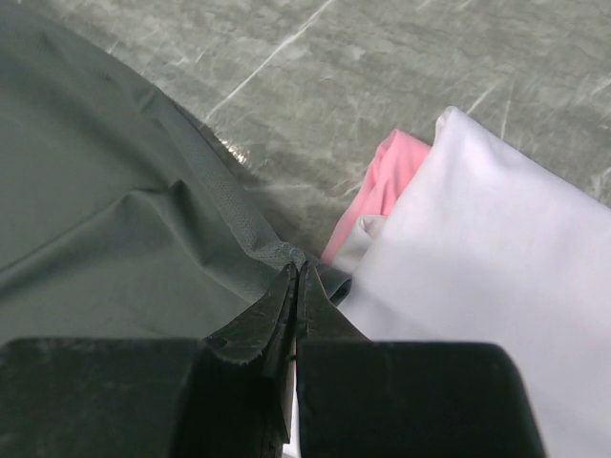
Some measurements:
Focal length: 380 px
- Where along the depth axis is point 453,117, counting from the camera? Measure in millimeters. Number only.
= 209
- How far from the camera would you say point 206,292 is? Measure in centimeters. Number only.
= 23.4
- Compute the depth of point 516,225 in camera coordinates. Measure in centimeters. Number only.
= 21.1
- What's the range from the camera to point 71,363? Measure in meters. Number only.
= 0.033
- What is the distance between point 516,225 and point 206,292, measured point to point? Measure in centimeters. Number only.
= 18.8
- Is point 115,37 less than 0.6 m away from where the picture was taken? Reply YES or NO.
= YES.
